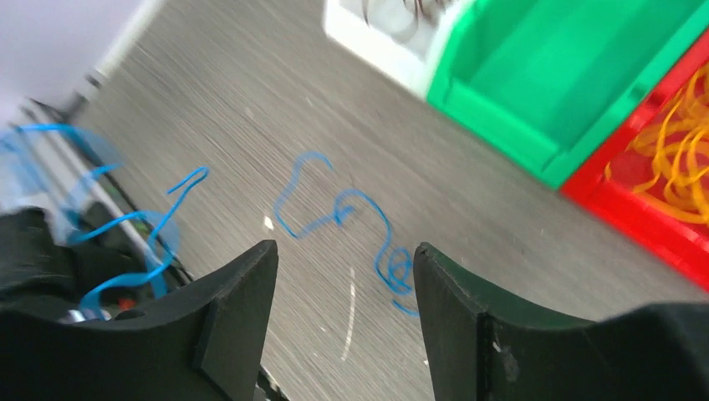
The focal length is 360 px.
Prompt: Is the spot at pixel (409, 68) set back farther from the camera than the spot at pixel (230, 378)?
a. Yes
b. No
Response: a.

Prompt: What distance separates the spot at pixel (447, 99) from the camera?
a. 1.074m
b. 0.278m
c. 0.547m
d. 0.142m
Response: b.

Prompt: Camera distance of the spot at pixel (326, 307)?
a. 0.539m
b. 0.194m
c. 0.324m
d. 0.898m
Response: c.

